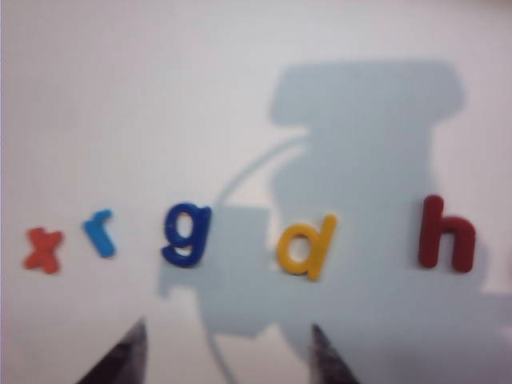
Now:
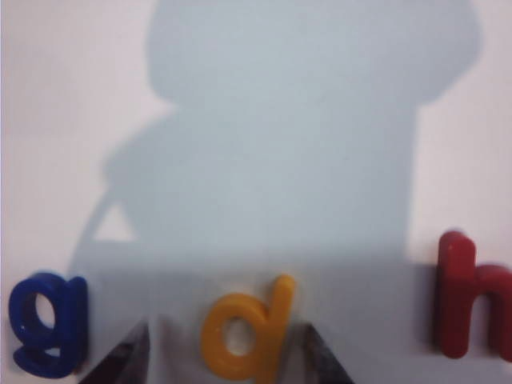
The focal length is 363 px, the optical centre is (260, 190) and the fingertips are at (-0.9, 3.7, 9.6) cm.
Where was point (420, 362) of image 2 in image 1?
[407, 272]
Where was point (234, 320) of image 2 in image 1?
[298, 238]
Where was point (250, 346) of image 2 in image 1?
[306, 255]
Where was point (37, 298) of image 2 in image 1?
[180, 217]
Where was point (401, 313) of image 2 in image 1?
[398, 242]
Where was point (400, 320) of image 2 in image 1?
[397, 246]
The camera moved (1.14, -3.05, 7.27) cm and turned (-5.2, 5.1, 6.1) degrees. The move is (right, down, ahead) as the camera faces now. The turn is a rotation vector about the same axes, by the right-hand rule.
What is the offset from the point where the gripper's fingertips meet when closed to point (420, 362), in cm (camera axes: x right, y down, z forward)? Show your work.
Same point in image 1: (407, 272)
Lens distortion: small
Without the rotation = (407, 272) rotated by (5.2, -5.1, -6.1) degrees = (375, 222)
Disparity in y = 222 - 362 = -140 px
Pixels from centre = 222 - 190 = 32 px
Depth = (focal length * move down - pixels from centre * move ahead) / disparity = (363 * (-3.05) - 32 * 7.27) / (-140) = (-1107.15 - 232.64) / (-140) = -1339.79 / (-140) = 9.6 cm
Right of the camera = (x - centre x) * depth / focal length = (420 - 260) * 9.6 / 363 = 4.2 cm
Down from the camera = (y - centre y) * depth / focal length = (362 - 190) * 9.6 / 363 = 4.5 cm
From the fingertips = (right, down, depth) - fingertips = (4.2, 4.5, 9.6) - (-0.9, 3.7, 9.6) = (5.1, 0.8, 0.0) cm
Between the fingers? no
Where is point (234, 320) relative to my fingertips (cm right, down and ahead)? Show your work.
Same point in image 1: (298, 238)
Lens distortion: small
Without the rotation = (298, 238) rotated by (5.2, -5.1, -6.1) degrees = (269, 202)
Disparity in y = 202 - 320 = -118 px
Pixels from centre = 202 - 190 = 12 px
Depth = (focal length * move down - pixels from centre * move ahead) / disparity = (363 * (-3.05) - 12 * 7.27) / (-118) = (-1107.15 - 87.24) / (-118) = -1194.39 / (-118) = 10.1 cm
Right of the camera = (x - centre x) * depth / focal length = (234 - 260) * 10.1 / 363 = -0.7 cm
Down from the camera = (y - centre y) * depth / focal length = (320 - 190) * 10.1 / 363 = 3.6 cm
From the fingertips = (right, down, depth) - fingertips = (-0.7, 3.6, 10.1) - (-0.9, 3.7, 9.6) = (0.2, -0.1, 0.5) cm
Between the fingers? maybe
